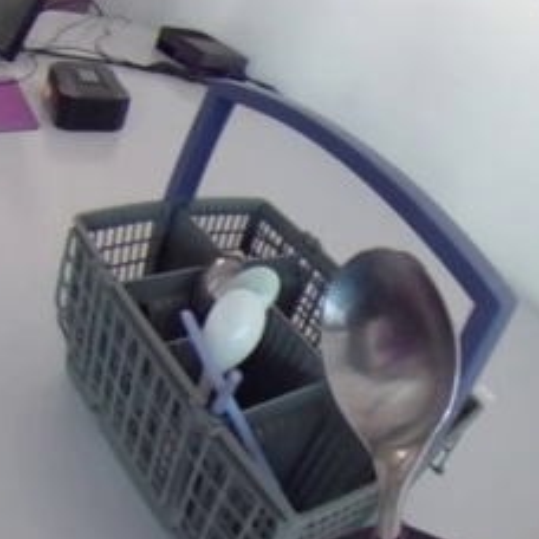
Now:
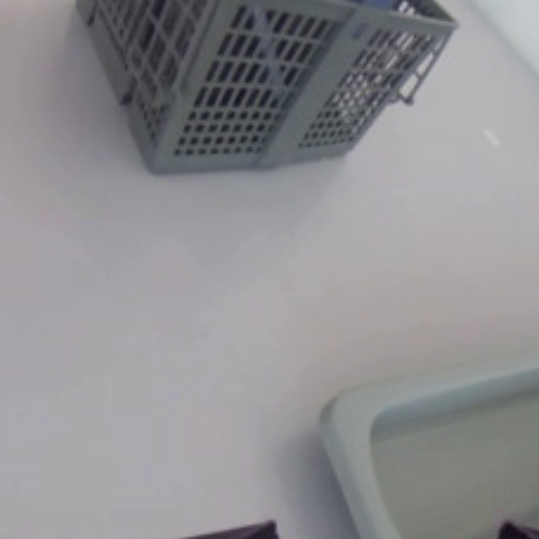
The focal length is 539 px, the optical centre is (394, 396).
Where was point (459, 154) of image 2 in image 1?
[472, 439]
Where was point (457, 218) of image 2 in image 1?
[493, 522]
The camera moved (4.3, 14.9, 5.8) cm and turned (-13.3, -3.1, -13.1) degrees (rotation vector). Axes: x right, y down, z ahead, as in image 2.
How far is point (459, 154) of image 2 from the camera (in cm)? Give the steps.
In image 1: (472, 439)
Lens distortion: too large to triangulate
Depth ≈ 41.7 cm
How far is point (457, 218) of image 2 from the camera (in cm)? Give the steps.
In image 1: (493, 522)
Lens distortion: too large to triangulate
Depth ≈ 37.1 cm
